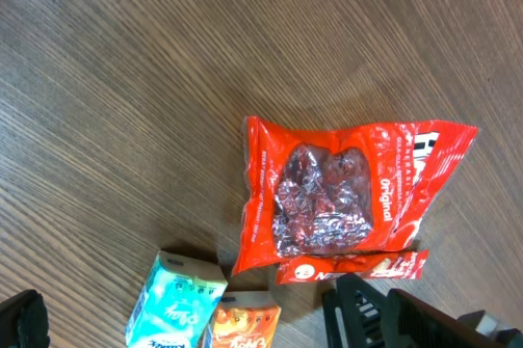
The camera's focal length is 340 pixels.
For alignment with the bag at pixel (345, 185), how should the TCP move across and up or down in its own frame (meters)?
0.086 meters to the right, 0.023 meters down

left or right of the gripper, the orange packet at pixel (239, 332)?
right

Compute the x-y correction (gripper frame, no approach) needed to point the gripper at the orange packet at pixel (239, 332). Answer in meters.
0.020 meters to the right, 0.143 meters down

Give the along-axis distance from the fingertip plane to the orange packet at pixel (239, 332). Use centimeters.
11.4 centimeters

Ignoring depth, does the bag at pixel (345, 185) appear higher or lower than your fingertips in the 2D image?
higher

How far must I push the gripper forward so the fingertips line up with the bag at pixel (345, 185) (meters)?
0.127 meters

